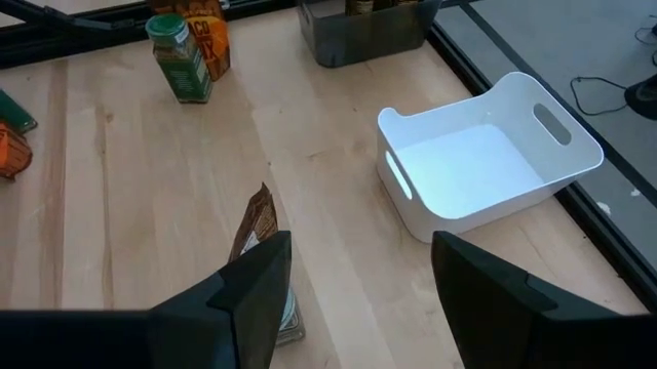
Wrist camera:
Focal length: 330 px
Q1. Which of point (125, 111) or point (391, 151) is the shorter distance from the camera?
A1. Point (391, 151)

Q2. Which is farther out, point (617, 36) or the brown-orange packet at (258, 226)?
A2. Point (617, 36)

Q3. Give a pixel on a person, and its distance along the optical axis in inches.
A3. Not in frame

